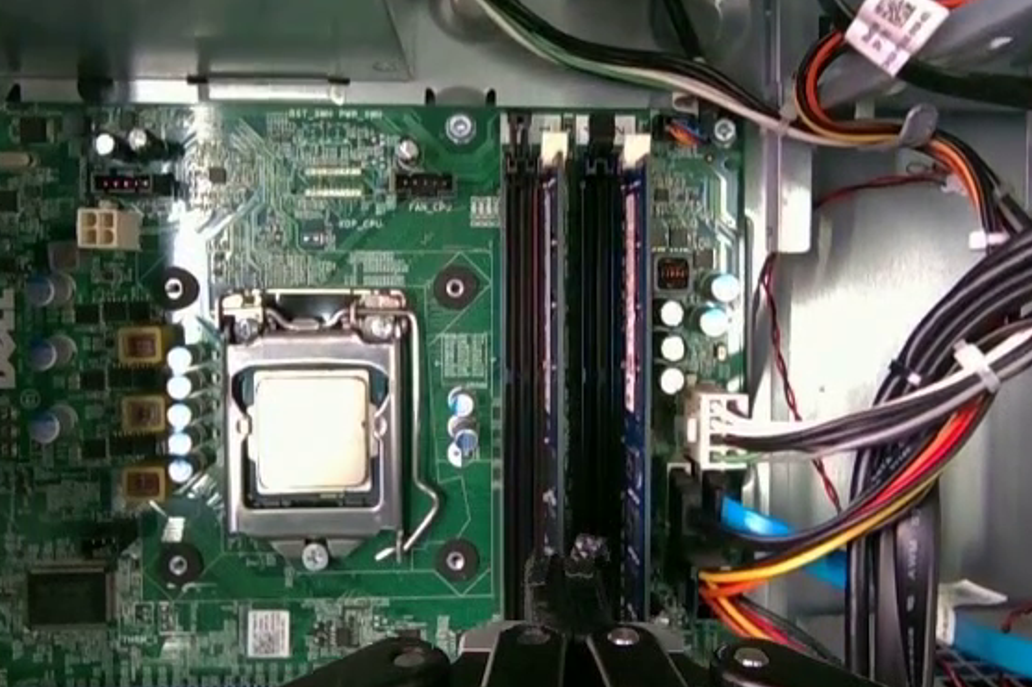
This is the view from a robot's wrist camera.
To head to the green motherboard @ <299, 176>, should the processor socket move down or up in the image? -> up
Would the processor socket be narrow enough for fingers opened to 2 cm? Reply YES or NO. -> NO
